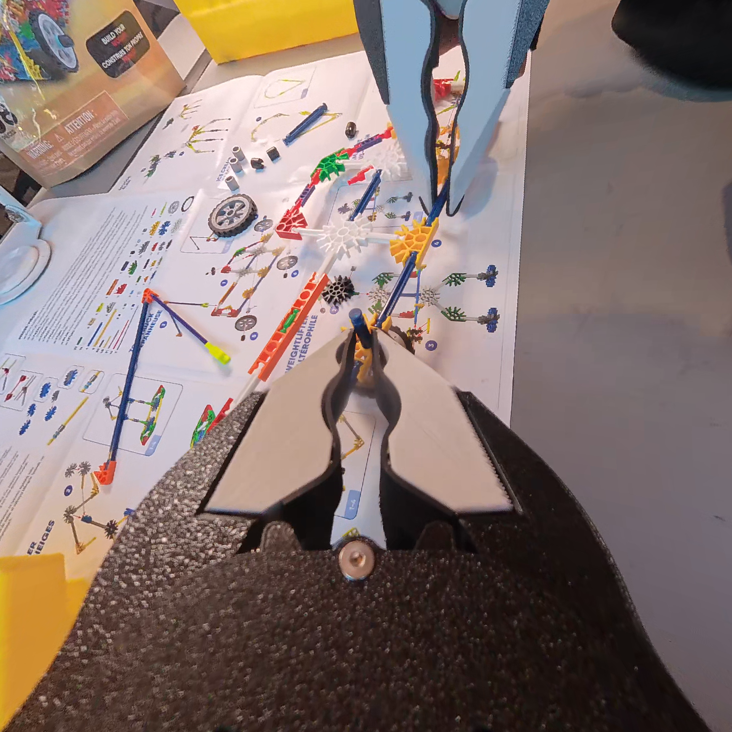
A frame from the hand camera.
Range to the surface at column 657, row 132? Somewhere near 197 millimeters.
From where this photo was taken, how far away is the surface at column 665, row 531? 125 millimeters, roughly.
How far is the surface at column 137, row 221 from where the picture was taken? Roughly 317 millimeters from the viewpoint.
